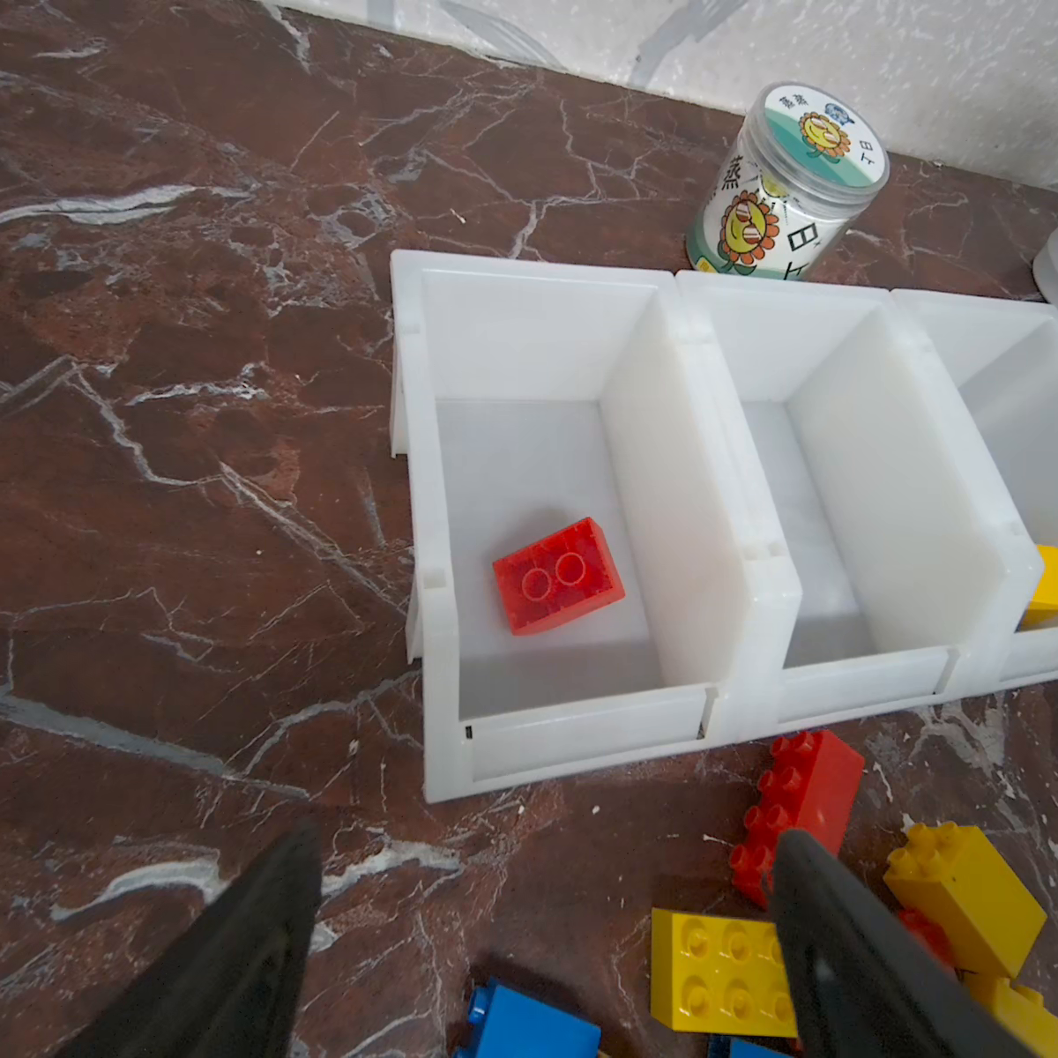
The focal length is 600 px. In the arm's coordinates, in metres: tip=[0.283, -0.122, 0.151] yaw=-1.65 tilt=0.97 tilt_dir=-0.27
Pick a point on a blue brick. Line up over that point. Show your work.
Blue brick: at (496, 1019)
Where the gripper would land: (434, 863)
Error right in the picture ≈ 0.021 m
Error up in the picture ≈ -0.042 m
Picture right, in the arm's axes = (cos(yaw), sin(yaw)) = (cos(-1.65), sin(-1.65)) = (-0.079, -0.997)
Picture up, in the arm's axes = (-sin(yaw), cos(yaw)) = (0.997, -0.079)
Move = error right × picture right + error up × picture up = 0.021 × (-0.079, -0.997) + (-0.042) × (0.997, -0.079) = (-0.044, -0.018) m
Target = tip + move = (0.283, -0.122) + (-0.044, -0.018) = (0.239, -0.140) m
Distance to move = √((-0.044)² + (-0.018)²) = 0.048 m
Lined up before moving (within 0.02 m)? 0.048 ≥ 0.02, so no
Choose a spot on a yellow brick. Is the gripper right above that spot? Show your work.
Yellow brick: at (949, 875)
Where the gripper would land: (434, 863)
Error right in the picture ≈ 0.198 m
Error up in the picture ≈ -0.007 m
Picture right, in the arm's axes = (cos(yaw), sin(yaw)) = (cos(-1.65), sin(-1.65)) = (-0.079, -0.997)
Picture up, in the arm's axes = (-sin(yaw), cos(yaw)) = (0.997, -0.079)
Move = error right × picture right + error up × picture up = 0.198 × (-0.079, -0.997) + (-0.007) × (0.997, -0.079) = (-0.023, -0.197) m
Target = tip + move = (0.283, -0.122) + (-0.023, -0.197) = (0.260, -0.319) m
Distance to move = √((-0.023)² + (-0.197)²) = 0.198 m
Lined up (within 0.02 m)? 0.198 ≥ 0.02, so no
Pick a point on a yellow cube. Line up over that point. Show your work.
Yellow cube: at (1025, 1011)
Where the gripper would land: (434, 863)
Error right in the picture ≈ 0.235 m
Error up in the picture ≈ -0.053 m
Picture right, in the arm's axes = (cos(yaw), sin(yaw)) = (cos(-1.65), sin(-1.65)) = (-0.079, -0.997)
Picture up, in the arm's axes = (-sin(yaw), cos(yaw)) = (0.997, -0.079)
Move = error right × picture right + error up × picture up = 0.235 × (-0.079, -0.997) + (-0.053) × (0.997, -0.079) = (-0.071, -0.230) m
Target = tip + move = (0.283, -0.122) + (-0.071, -0.230) = (0.212, -0.352) m
Distance to move = √((-0.071)² + (-0.230)²) = 0.241 m
Lined up before moving (within 0.02 m)? 0.241 ≥ 0.02, so no
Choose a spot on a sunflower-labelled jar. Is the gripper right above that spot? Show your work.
Sunflower-labelled jar: at (802, 174)
Where the gripper would land: (434, 863)
Error right in the picture ≈ 0.160 m
Error up in the picture ≈ 0.297 m
Picture right, in the arm's axes = (cos(yaw), sin(yaw)) = (cos(-1.65), sin(-1.65)) = (-0.079, -0.997)
Picture up, in the arm's axes = (-sin(yaw), cos(yaw)) = (0.997, -0.079)
Move = error right × picture right + error up × picture up = 0.160 × (-0.079, -0.997) + 0.297 × (0.997, -0.079) = (0.283, -0.183) m
Target = tip + move = (0.283, -0.122) + (0.283, -0.183) = (0.566, -0.305) m
Distance to move = √(0.283² + (-0.183)²) = 0.337 m
Lined up (within 0.02 m)? 0.337 ≥ 0.02, so no
